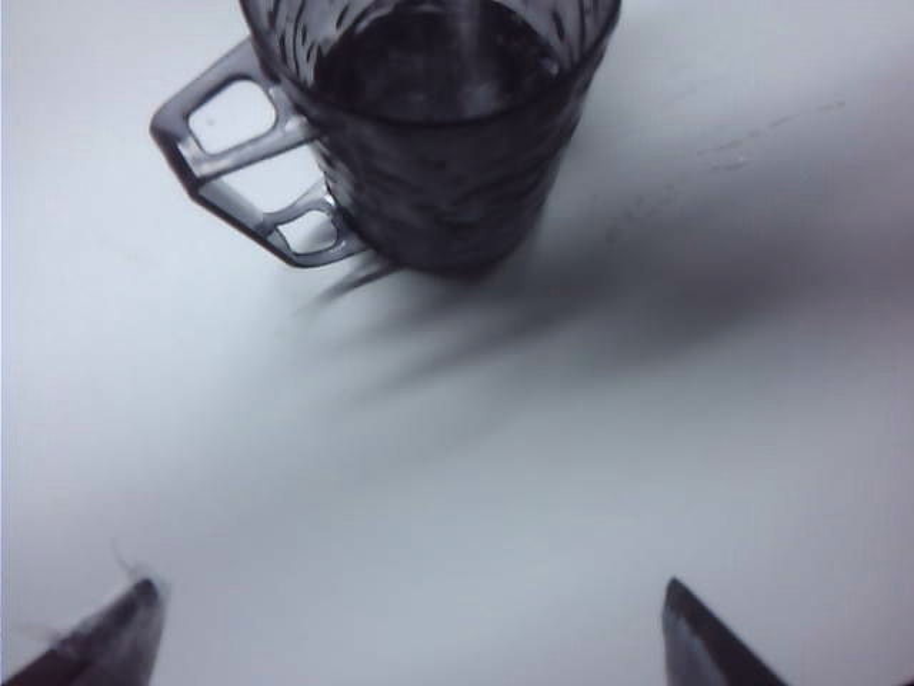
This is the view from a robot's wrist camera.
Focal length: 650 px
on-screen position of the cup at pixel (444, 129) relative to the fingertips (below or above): Above
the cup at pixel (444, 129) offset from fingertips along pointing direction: 5.9 cm
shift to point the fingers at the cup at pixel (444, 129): Right by 0.4 cm; up by 5.6 cm
